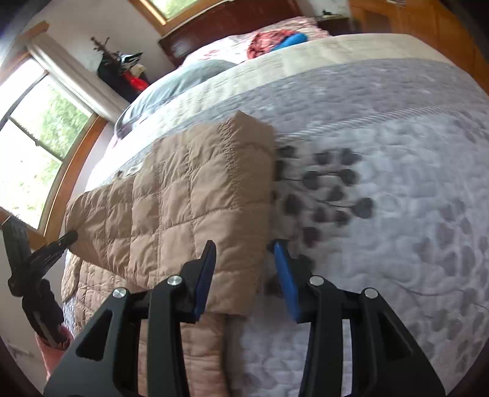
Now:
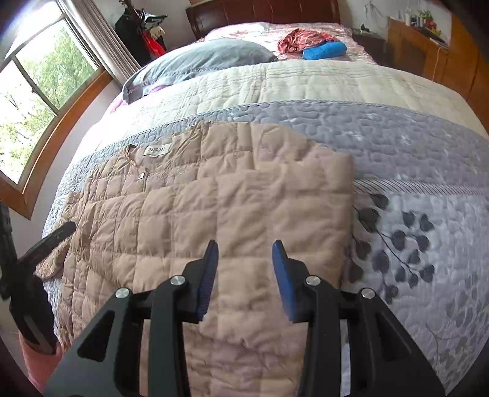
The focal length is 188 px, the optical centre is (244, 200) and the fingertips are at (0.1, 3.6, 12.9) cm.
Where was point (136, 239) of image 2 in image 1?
[129, 223]
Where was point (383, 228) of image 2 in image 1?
[290, 174]
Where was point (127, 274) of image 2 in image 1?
[122, 258]
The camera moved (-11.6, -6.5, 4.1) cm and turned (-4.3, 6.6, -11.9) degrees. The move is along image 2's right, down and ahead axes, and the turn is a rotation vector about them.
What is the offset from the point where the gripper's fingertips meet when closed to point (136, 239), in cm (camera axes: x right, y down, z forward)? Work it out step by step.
Match in image 1: (129, 223)
Lens distortion: too large to triangulate
Depth by eye ≈ 19.9 cm
Right of the camera ≈ -13.3 cm
Down from the camera ≈ 4.8 cm
From the fingertips = (right, down, depth) - fingertips = (-13.3, 4.8, 19.9) - (0.1, 3.6, 12.9) = (-13.4, 1.2, 7.0) cm
Between the fingers? no
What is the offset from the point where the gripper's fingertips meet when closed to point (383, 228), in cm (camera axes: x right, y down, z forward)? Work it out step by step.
Match in image 1: (290, 174)
Lens distortion: too large to triangulate
Depth by eye ≈ 15.9 cm
Right of the camera ≈ 14.9 cm
Down from the camera ≈ 3.1 cm
From the fingertips = (right, down, depth) - fingertips = (14.9, 3.1, 15.9) - (0.1, 3.6, 12.9) = (14.8, -0.5, 3.0) cm
Between the fingers? no
